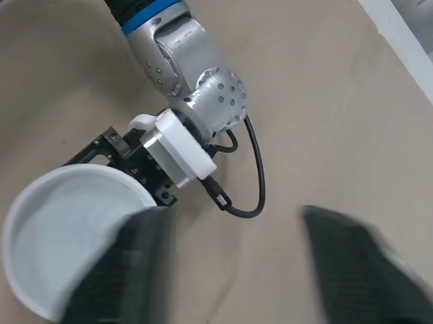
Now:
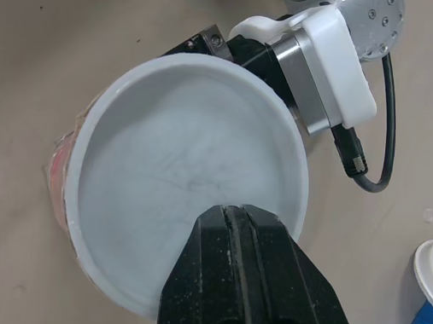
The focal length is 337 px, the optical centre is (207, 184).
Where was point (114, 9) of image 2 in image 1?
[40, 127]
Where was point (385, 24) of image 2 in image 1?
[233, 103]
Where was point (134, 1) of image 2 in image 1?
[55, 118]
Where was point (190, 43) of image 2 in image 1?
[97, 142]
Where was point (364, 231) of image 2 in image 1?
[283, 253]
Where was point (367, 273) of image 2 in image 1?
[297, 288]
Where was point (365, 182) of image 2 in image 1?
[241, 211]
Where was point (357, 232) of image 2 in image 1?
[277, 255]
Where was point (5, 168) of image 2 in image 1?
out of view
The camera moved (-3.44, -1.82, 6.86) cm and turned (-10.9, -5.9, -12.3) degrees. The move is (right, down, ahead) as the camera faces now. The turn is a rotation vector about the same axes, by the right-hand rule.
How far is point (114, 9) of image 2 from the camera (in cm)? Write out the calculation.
Same point in image 1: (40, 127)
Lens distortion: small
Corrected for the turn = (40, 127) rotated by (10.9, 5.9, 12.3) degrees = (95, 30)
Disparity in y = 30 − 9 = 21 px
Pixels from centre = 30 − 184 = -154 px
Depth = (focal length × move down − pixels from centre × move ahead) ÷ disparity = (337 × (-1.82) − (-154) × 6.86) ÷ 21 = (-613.34 − (-1056.44)) ÷ 21 = 443.1 ÷ 21 = 21.1 cm
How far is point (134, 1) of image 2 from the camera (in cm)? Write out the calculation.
Same point in image 1: (55, 118)
Lens distortion: small
Corrected for the turn = (55, 118) rotated by (10.9, 5.9, 12.3) degrees = (111, 24)
Disparity in x = 111 − 134 = -23 px
Pixels from centre = 111 − 207 = -96 px
Depth = (focal length × move right − pixels from centre × move ahead) ÷ disparity = (337 × (-3.44) − (-96) × 6.86) ÷ (-23) = (-1159.28 − (-658.56)) ÷ (-23) = -500.72 ÷ (-23) = 21.8 cm
